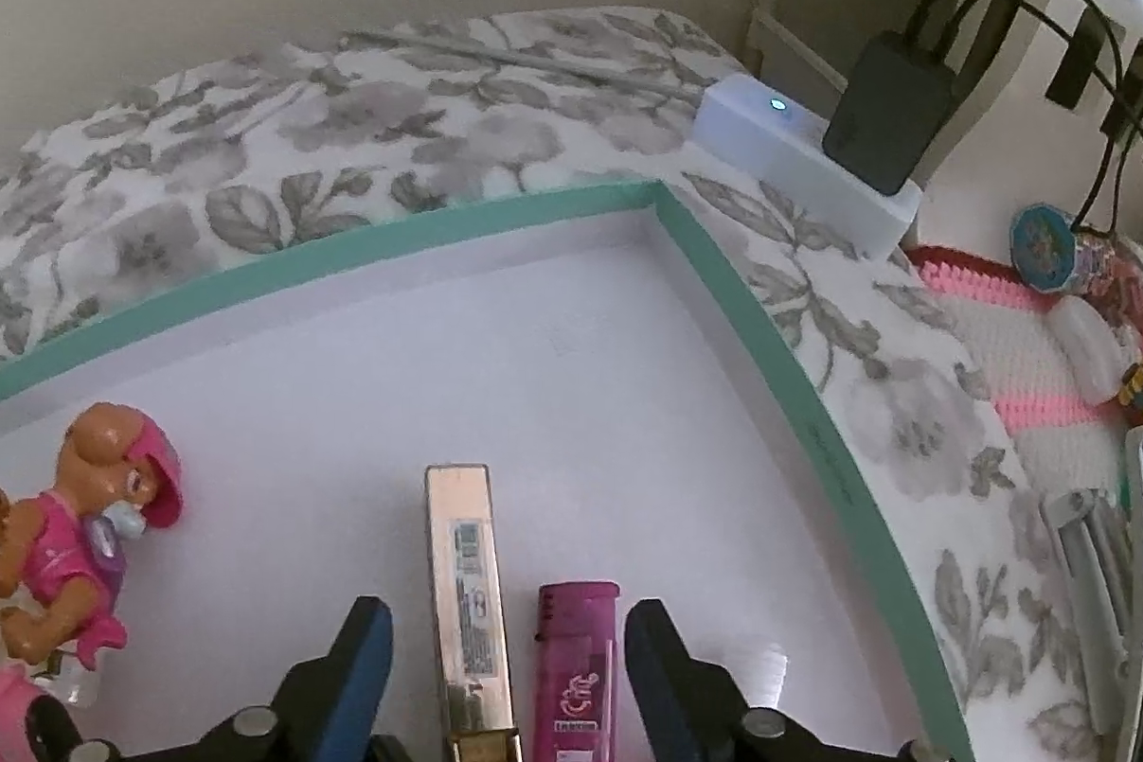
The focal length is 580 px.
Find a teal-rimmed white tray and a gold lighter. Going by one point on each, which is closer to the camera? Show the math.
Teal-rimmed white tray: pixel (777, 350), depth: about 15.9 cm
Gold lighter: pixel (469, 632), depth: about 12.6 cm
Depths: 12.6 < 15.9
Answer: gold lighter
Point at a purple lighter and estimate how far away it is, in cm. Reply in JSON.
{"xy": [573, 747], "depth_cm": 12.4}
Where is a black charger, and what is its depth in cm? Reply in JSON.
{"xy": [885, 109], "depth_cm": 16.9}
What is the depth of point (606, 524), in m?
0.161
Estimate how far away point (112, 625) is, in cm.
11.3
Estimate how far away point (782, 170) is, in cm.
22.7
